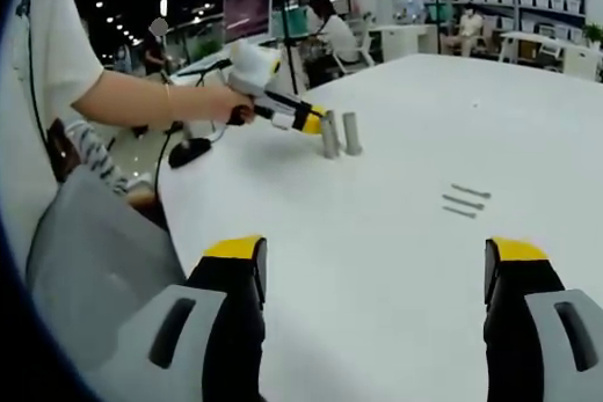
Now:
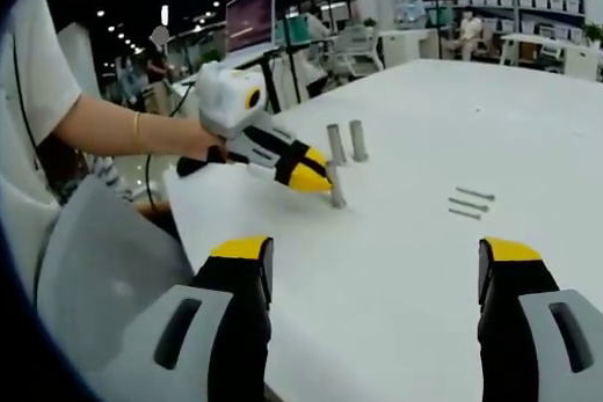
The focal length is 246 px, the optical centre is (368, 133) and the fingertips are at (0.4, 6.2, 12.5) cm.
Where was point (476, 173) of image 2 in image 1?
[471, 170]
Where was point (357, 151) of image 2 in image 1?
[350, 144]
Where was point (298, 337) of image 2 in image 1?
[296, 333]
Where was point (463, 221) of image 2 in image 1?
[458, 219]
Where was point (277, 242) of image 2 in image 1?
[270, 242]
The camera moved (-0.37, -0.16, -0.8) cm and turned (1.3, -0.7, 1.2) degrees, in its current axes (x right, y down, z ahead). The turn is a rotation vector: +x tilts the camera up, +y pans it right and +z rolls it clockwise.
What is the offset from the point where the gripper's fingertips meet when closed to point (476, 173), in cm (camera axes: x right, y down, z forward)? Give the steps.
In image 1: (471, 170)
Lens distortion: small
With the camera's turn undone = (471, 170) rotated by (-1.3, 0.7, -1.2) degrees = (476, 174)
Disparity in y = 174 - 173 = 1 px, too small to triangulate
Depth ≈ 32.4 cm
Right of the camera ≈ 15.3 cm
Down from the camera ≈ 5.6 cm
Offset = (right, down, depth) - fingertips = (15.3, 5.6, 32.4) - (0.4, 6.2, 12.5) = (14.9, -0.6, 19.9) cm
Would closing now pinch that exact spot? no
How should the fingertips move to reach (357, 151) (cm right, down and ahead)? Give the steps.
In image 1: (350, 144)
Lens distortion: small
With the camera's turn undone = (350, 144) rotated by (-1.3, 0.7, -1.2) degrees = (353, 150)
Disparity in x = 353 - 357 = -4 px, too small to triangulate
Depth ≈ 38.7 cm
Right of the camera = (x - centre x) · depth / focal length = (357 - 368) · 38.7 / 246 = -1.7 cm
Down from the camera = (y - centre y) · depth / focal length = (151 - 133) · 38.7 / 246 = 2.8 cm
Offset = (right, down, depth) - fingertips = (-1.7, 2.8, 38.7) - (0.4, 6.2, 12.5) = (-2.1, -3.4, 26.2) cm
Would closing now pinch that exact spot? no
